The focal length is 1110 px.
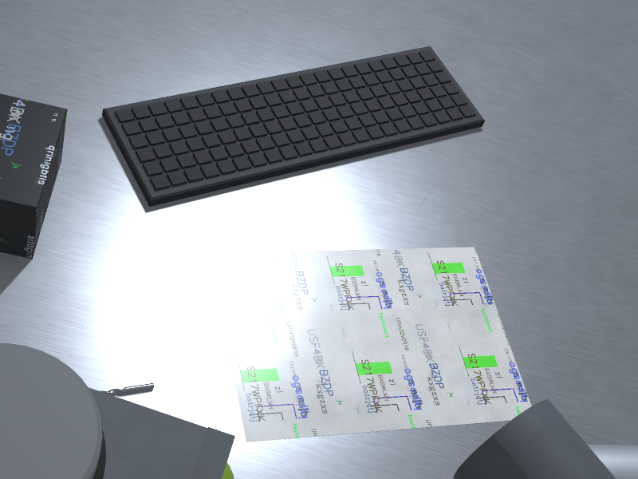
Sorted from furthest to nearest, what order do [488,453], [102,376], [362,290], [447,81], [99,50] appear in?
[447,81], [99,50], [362,290], [102,376], [488,453]

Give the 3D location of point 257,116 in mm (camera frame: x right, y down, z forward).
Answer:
(-68, -137, 1232)

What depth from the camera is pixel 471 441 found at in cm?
106.4

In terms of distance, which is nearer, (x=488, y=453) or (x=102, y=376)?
(x=488, y=453)

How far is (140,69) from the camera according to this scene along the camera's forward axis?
49.15 inches

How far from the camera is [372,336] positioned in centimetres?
110.7

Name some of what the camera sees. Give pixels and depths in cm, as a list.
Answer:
- keyboard [287,123]: 123.2 cm

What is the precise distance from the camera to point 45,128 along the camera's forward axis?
3.465 feet

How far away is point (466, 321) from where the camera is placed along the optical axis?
1150 millimetres

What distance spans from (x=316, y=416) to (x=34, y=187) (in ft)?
1.096

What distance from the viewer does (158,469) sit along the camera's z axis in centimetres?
58.6

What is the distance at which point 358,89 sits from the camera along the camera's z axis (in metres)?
1.295

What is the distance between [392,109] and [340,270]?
24.0 cm

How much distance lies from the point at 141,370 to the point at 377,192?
0.354m

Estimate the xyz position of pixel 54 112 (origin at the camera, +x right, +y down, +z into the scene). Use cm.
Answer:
(-25.5, -12.2, 107.1)

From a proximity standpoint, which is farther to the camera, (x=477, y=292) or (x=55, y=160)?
(x=477, y=292)

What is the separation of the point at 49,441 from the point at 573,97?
3.651 feet

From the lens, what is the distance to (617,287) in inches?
48.62
